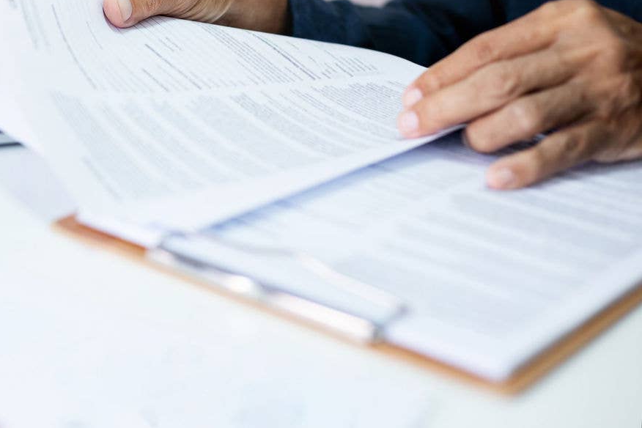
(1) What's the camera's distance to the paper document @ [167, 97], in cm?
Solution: 69.2 cm
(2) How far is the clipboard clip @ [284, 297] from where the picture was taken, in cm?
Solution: 56.8 cm
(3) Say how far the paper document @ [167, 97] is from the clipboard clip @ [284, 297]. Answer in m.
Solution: 0.159 m
